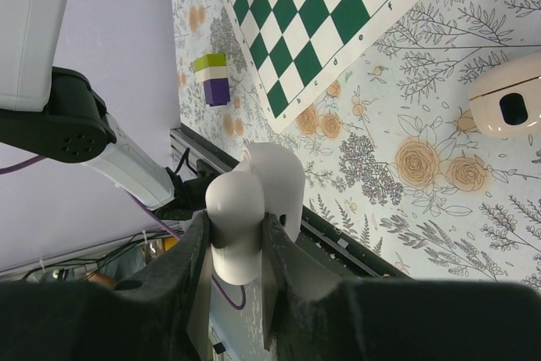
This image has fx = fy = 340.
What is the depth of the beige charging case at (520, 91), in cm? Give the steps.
Real size ≈ 4.2 cm
Endpoints: (513, 60), (531, 131)
Size in the image = sqrt((531 - 513)^2 + (131 - 60)^2) = 73 px
Distance = focal length * real size / size in the image = 340 * 4.2 / 73 = 19.6 cm
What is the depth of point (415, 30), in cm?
26.3
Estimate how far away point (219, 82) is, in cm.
55.4
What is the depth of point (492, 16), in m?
0.216
